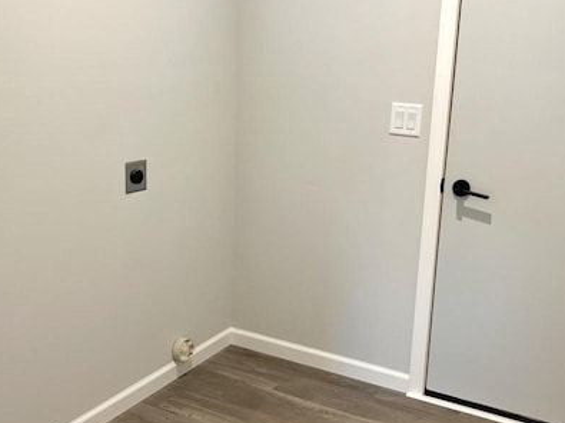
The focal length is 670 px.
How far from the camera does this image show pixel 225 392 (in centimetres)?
283

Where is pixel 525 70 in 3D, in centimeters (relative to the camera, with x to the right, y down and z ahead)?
(85, -49, 241)

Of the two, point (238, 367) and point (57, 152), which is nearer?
point (57, 152)

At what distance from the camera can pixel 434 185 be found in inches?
104

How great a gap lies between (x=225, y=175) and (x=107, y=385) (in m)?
1.05

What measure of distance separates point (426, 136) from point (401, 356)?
0.94 metres

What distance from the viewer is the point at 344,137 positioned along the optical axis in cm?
281

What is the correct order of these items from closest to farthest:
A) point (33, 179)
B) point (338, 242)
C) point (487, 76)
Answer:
point (33, 179) → point (487, 76) → point (338, 242)

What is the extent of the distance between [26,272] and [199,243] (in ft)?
3.08

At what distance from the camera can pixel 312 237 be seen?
2982mm

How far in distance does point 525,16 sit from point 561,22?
0.12 m

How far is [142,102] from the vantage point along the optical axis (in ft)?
8.07

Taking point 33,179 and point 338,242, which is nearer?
point 33,179

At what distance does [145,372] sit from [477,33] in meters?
1.83

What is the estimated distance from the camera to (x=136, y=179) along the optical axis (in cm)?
249

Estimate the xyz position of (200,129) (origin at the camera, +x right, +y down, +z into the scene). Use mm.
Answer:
(-343, -345, 2820)

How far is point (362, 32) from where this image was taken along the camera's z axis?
2.67 metres

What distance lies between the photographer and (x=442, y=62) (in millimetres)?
2529

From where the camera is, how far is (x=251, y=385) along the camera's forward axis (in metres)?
2.90

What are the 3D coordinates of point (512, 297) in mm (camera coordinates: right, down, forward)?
(873, 329, 2602)

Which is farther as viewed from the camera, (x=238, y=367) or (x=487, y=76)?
(x=238, y=367)

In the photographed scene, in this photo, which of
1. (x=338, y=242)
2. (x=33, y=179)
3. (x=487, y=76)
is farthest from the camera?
(x=338, y=242)

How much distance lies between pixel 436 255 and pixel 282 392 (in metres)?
0.87
